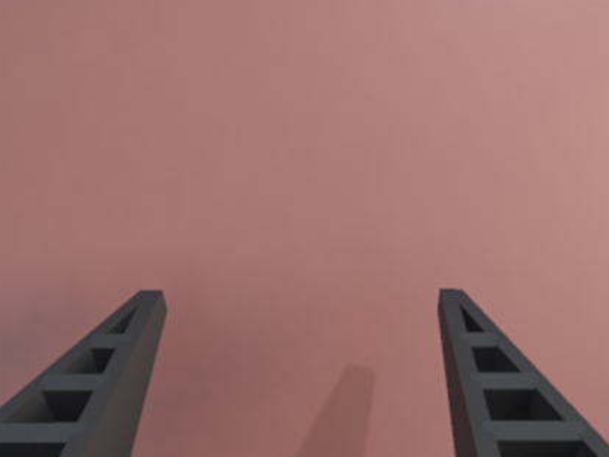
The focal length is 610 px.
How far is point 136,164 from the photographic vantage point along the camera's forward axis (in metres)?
0.137

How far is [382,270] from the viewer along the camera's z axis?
0.142m

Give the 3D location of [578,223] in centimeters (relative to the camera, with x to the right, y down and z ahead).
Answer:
(6.8, -0.1, 14.5)

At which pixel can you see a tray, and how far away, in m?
(362, 153), 0.141 m

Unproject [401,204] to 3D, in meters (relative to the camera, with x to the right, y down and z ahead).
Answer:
(0.023, -0.006, 0.142)

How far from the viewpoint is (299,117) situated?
140 millimetres

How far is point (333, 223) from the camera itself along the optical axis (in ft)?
0.462

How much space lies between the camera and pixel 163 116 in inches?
5.41

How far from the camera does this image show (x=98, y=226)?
0.450 feet

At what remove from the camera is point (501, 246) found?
0.144m

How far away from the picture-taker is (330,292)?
0.141m
